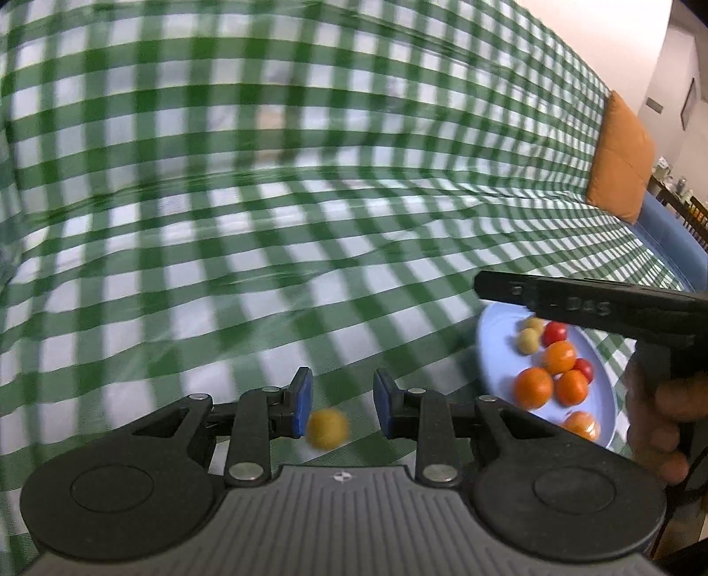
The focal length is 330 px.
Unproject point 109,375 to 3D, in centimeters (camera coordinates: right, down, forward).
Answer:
(-16.6, 5.7, 18.3)

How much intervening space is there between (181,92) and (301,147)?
0.173 meters

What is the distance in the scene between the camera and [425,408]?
0.296 feet

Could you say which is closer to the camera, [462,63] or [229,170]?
[229,170]

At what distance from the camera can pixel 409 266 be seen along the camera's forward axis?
35.0 cm

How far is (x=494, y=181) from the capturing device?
602 millimetres

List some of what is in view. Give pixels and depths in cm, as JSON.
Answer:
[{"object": "green-checked cloth", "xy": [265, 247], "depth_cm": 31.6}, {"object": "pale blue plate", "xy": [495, 349], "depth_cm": 29.5}]

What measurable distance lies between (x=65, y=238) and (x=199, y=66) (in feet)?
0.773

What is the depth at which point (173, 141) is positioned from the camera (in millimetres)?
307

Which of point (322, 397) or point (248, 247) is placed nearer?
point (322, 397)

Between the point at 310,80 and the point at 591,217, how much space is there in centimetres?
84.5

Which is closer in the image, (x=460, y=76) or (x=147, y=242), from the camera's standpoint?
(x=147, y=242)

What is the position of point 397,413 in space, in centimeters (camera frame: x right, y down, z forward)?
(1.6, 3.7, 9.9)

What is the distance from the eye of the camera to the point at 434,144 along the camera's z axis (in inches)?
19.60

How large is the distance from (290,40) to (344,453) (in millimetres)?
417

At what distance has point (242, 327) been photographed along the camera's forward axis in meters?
0.247

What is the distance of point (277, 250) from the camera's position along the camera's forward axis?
0.318m

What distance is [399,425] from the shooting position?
0.097 metres
